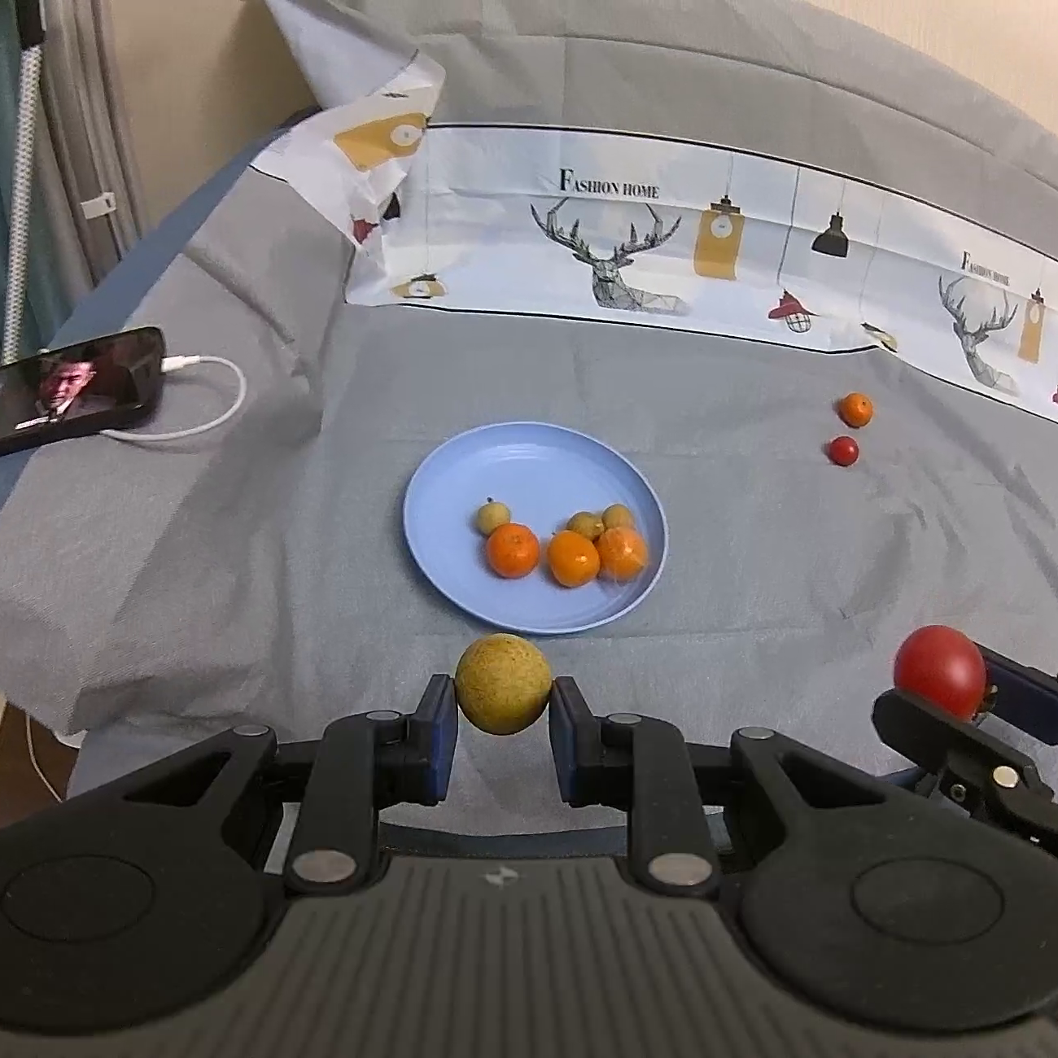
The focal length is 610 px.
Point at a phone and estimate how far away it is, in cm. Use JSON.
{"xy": [100, 383], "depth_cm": 28.4}
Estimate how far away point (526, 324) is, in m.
0.630
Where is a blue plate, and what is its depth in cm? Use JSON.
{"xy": [548, 472], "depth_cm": 49.0}
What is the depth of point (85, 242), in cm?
65.8
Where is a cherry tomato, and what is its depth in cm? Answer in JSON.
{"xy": [937, 662], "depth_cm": 13.2}
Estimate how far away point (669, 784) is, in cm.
7.9
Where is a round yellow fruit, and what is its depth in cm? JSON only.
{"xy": [503, 674], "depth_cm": 14.0}
